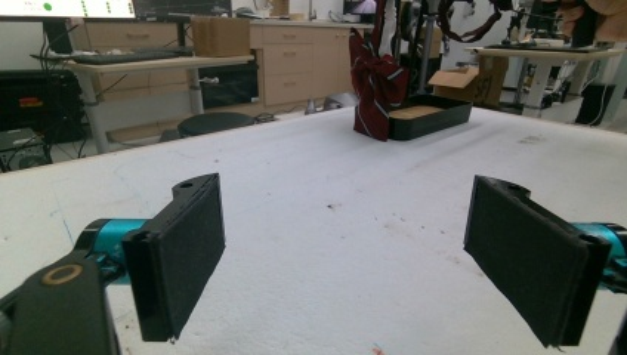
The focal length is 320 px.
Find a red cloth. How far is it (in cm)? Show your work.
Pixel: (379, 77)
Endpoints: (354, 85), (407, 82)
Size in the image = √((407 − 354)² + (85 − 82)²) = 53 px
Real size ≈ 6.9 cm
Depth = focal length × real size ÷ size in the image = 320 × 6.9 ÷ 53 = 41.7 cm
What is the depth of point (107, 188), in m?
0.29
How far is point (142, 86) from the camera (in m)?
2.04
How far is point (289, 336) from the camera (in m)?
0.15
